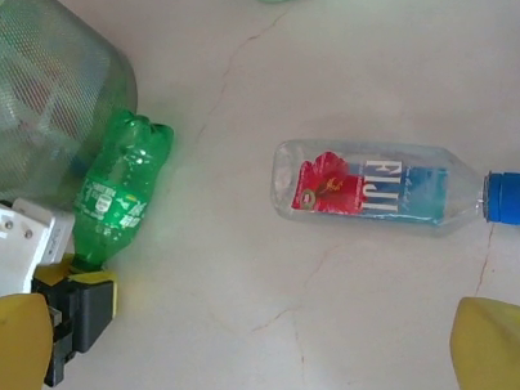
Operator: Of the two sideways gaps around the large green bottle seen at x=116, y=191, is the gap to the left border the larger one?
Robot: No
Operator: Panning which way, left or right, would be sensible if you want the blue-labelled bottle seen at x=394, y=184 centred in the shot?
Robot: Right
Operator: Does the large green bottle seen at x=116, y=191 sit sideways between the blue-labelled bottle seen at x=394, y=184 and the image's left edge?
Robot: Yes
